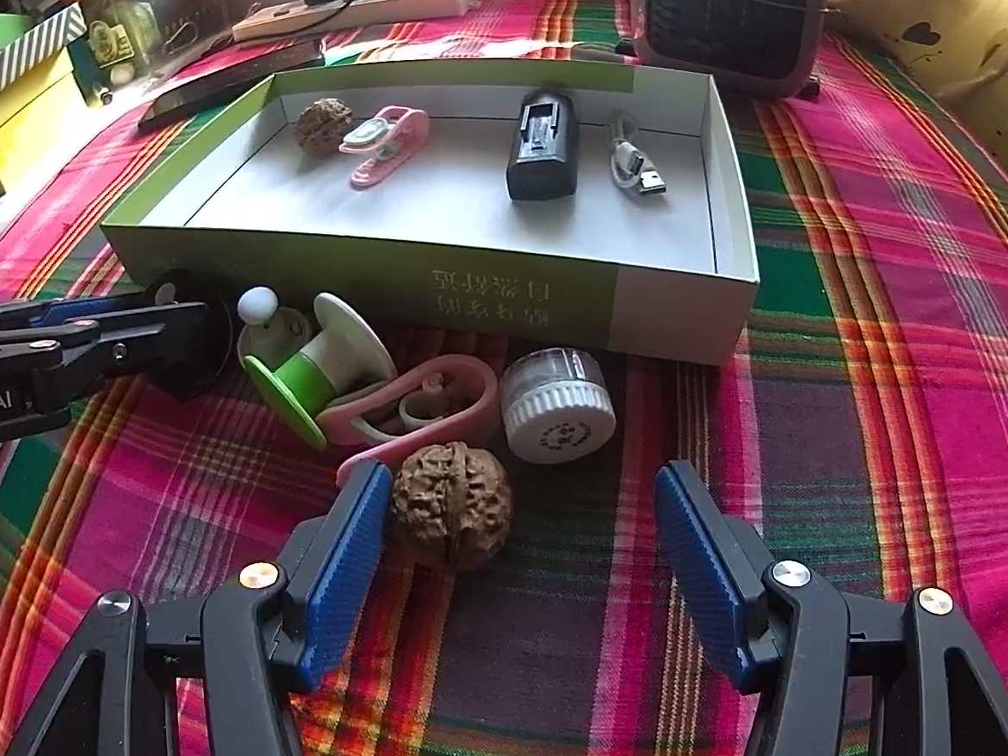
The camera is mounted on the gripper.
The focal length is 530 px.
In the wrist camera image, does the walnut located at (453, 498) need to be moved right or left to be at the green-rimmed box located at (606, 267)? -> right
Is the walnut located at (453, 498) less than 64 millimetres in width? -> yes
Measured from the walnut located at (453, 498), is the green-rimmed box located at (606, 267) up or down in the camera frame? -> up
